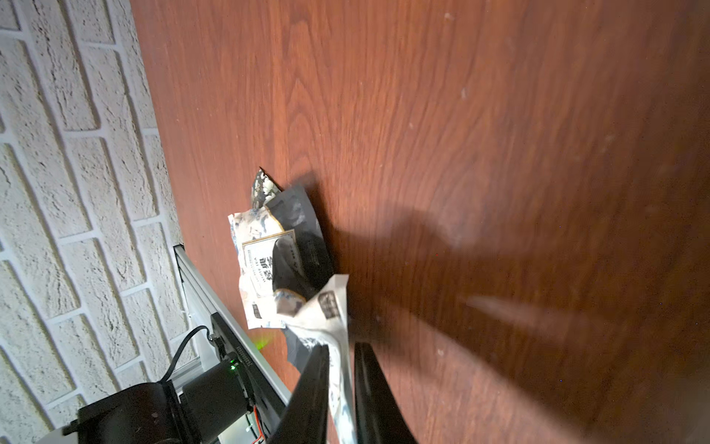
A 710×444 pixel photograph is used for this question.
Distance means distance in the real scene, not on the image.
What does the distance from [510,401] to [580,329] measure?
0.036m

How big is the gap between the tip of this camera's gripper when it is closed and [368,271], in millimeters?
38

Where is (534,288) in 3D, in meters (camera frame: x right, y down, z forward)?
(0.056, 0.019, 0.073)

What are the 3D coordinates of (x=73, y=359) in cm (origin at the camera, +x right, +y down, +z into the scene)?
(-48.7, 23.6, 44.6)

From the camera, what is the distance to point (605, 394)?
0.219 ft

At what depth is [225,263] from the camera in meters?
0.281

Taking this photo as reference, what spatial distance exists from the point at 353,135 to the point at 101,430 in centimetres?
32.2

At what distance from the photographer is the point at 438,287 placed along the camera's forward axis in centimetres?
9.5

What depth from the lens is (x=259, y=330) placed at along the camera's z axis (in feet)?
0.826

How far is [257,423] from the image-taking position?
301mm

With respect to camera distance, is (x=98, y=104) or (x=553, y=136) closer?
(x=553, y=136)

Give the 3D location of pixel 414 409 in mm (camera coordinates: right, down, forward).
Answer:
(34, 86, 120)

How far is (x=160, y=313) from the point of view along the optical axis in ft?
1.726

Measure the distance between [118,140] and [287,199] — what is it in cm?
44.5

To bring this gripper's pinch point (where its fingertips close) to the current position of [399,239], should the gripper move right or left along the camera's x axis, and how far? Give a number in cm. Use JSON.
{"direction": "right", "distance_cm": 2.2}

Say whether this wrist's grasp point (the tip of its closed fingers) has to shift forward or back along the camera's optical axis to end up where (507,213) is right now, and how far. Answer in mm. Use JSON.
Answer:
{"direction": "back", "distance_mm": 22}

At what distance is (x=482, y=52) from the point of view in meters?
0.069

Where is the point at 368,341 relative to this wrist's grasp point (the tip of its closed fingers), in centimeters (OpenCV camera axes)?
(1.2, 1.0, 3.7)

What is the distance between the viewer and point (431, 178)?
0.087 meters

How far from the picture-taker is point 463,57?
7.2 centimetres

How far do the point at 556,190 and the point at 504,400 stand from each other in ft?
0.229

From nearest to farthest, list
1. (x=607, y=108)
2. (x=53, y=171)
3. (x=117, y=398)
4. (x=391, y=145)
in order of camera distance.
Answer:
1. (x=607, y=108)
2. (x=391, y=145)
3. (x=117, y=398)
4. (x=53, y=171)

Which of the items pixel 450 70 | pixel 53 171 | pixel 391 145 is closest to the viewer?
pixel 450 70

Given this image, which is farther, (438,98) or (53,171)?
(53,171)

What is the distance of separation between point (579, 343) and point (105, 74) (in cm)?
57.8

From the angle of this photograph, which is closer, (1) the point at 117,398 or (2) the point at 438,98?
(2) the point at 438,98

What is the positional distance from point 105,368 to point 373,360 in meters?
0.663
